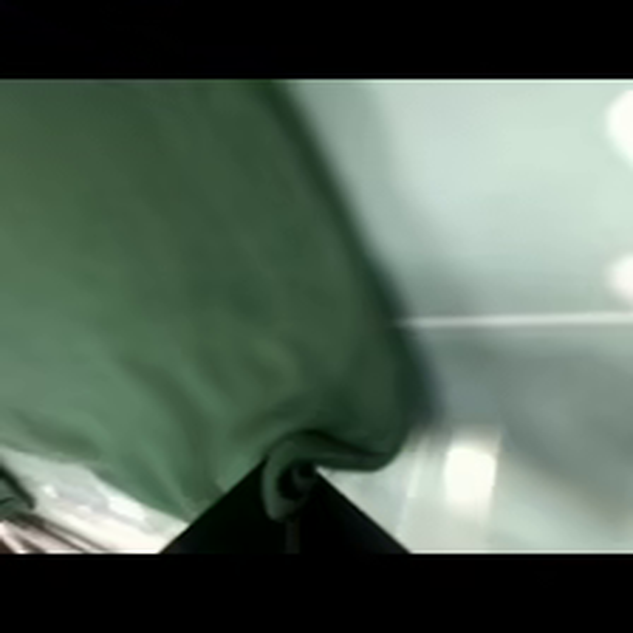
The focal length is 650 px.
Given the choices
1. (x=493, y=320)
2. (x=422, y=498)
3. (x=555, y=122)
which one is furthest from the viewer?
(x=422, y=498)

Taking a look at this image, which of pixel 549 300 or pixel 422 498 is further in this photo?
pixel 422 498

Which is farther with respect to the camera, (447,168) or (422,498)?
(422,498)

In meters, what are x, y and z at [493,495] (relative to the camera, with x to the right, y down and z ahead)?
(0.057, 0.037, 0.168)

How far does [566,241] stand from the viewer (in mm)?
107

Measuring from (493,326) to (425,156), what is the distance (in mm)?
39

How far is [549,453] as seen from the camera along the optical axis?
0.474ft

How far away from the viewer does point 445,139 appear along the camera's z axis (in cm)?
10.5

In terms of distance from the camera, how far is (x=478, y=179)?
106 mm

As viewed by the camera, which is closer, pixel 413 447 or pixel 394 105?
pixel 394 105

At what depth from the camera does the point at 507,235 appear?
0.369ft

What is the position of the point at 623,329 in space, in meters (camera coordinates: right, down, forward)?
(0.060, -0.004, 0.112)

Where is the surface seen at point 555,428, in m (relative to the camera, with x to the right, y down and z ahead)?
(0.060, 0.016, 0.138)

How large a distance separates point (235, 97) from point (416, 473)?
0.111 metres

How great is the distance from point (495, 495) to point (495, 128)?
0.101m

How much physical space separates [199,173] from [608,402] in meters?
0.095

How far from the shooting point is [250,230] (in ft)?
0.473

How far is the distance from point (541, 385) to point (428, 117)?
2.39 inches

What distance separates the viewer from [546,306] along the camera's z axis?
118 mm

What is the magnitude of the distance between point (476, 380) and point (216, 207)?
6.9 cm

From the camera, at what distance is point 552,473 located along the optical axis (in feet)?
0.486

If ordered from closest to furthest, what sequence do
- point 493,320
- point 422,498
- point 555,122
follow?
point 555,122 → point 493,320 → point 422,498

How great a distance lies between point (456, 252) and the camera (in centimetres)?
12.1
